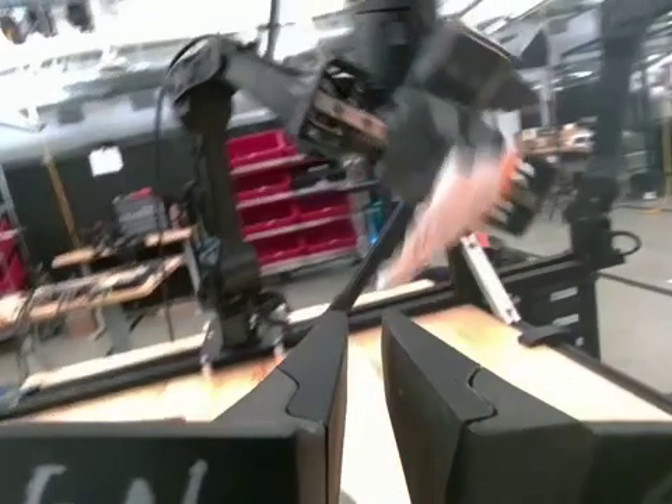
What's the camera depth reading for the point at (283, 91) (meters)? Round it.
Answer:
0.4
Checking: how far is the point at (623, 291) from my camera right now (meters)? Round it.
Answer:
2.8
Estimate depth: the point at (10, 32). [meters] Round it.
Answer:
3.8
The point at (70, 265) — depth (meters)? Round it.
Answer:
3.8
From where this photo was taken, how far away is the point at (34, 105) (meters)? Round it.
Answer:
4.1
What is the depth value of the point at (107, 192) (meters)? Round it.
Answer:
4.3
Checking: how far is the point at (437, 409) from the point at (283, 91) (meters)? Round it.
Answer:
0.4
